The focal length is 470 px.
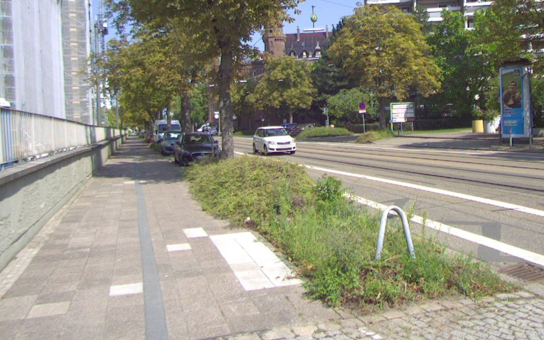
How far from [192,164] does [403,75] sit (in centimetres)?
2629

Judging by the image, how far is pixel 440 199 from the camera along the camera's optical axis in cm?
870

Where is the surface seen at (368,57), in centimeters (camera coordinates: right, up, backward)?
(721, 803, -3411)

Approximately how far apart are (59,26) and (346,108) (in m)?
41.9

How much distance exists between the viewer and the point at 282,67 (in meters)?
60.5

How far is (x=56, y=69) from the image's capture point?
6288 cm

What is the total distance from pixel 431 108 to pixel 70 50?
5054 centimetres

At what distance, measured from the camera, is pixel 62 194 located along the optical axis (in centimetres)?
977

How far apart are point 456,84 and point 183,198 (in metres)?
39.7

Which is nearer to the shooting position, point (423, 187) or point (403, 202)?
point (403, 202)

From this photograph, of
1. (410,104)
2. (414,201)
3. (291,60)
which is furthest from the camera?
(291,60)

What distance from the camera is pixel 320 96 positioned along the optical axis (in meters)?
62.1

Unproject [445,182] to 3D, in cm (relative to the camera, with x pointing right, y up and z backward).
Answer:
(392, -28, -1046)

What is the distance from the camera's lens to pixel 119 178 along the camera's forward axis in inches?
559

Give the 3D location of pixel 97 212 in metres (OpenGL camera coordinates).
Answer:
(-2.96, -0.67, -8.53)

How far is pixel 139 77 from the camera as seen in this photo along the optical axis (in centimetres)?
2411

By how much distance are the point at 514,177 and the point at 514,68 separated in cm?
1485

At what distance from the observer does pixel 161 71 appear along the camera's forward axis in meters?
21.7

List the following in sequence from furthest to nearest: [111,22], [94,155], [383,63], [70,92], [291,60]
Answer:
[70,92] → [291,60] → [383,63] → [111,22] → [94,155]

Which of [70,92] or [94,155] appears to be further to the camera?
[70,92]

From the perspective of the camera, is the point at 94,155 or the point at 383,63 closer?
the point at 94,155

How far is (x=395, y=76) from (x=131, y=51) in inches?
746

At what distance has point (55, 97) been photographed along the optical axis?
204 ft
